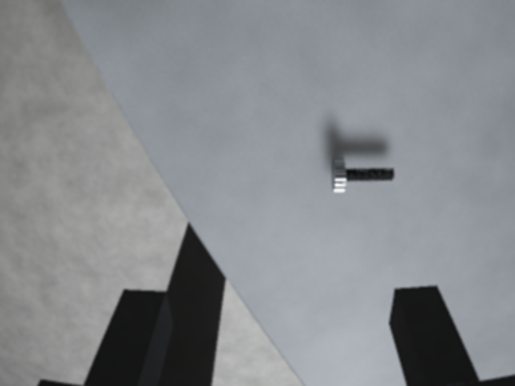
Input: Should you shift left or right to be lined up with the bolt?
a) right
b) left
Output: a) right
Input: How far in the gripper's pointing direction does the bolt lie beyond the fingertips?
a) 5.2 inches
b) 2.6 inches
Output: b) 2.6 inches
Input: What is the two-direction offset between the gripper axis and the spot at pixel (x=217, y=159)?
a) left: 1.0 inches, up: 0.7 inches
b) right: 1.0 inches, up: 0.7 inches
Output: a) left: 1.0 inches, up: 0.7 inches
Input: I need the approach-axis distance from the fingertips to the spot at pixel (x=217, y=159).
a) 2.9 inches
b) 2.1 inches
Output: a) 2.9 inches
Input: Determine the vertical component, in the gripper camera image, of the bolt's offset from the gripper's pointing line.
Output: Up: 0.6 inches
